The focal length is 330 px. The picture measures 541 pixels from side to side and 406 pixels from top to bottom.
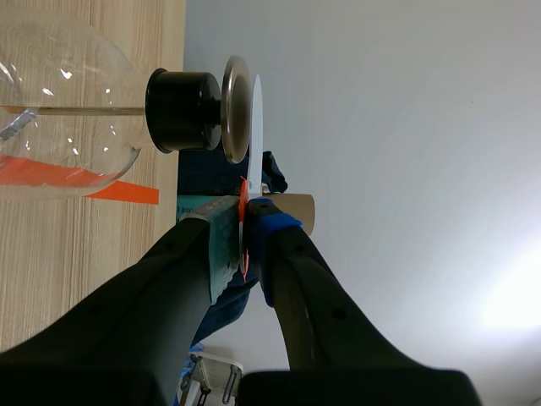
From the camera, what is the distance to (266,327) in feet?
5.657

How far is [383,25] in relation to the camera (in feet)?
2.620

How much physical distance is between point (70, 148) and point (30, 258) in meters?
0.126

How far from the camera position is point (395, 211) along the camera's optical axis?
115.0cm

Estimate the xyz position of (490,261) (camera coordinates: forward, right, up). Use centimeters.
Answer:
(126.8, 83.4, -23.5)

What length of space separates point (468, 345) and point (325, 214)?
1.206 meters

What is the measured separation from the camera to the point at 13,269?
0.685 ft

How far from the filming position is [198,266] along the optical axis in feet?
0.296

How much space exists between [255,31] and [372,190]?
23.87 inches

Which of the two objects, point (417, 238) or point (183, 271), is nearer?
point (183, 271)

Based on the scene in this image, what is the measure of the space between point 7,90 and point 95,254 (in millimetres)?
192

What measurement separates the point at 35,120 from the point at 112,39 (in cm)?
21.8

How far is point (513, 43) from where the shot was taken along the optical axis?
2.632 feet

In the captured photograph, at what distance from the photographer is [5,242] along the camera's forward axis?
0.667 ft

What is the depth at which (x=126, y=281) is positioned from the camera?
0.072 metres

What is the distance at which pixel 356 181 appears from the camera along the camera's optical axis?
3.546ft

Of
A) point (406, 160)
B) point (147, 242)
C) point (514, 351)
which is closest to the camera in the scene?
point (147, 242)

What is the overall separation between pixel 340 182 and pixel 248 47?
0.499 metres

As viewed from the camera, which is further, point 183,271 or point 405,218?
point 405,218

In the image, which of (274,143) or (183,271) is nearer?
(183,271)

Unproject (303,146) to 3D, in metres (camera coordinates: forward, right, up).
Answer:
(1.010, 0.083, 0.166)

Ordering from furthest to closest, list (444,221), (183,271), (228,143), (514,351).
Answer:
1. (514,351)
2. (444,221)
3. (228,143)
4. (183,271)

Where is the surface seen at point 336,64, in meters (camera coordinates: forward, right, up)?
(0.858, 0.159, 0.356)
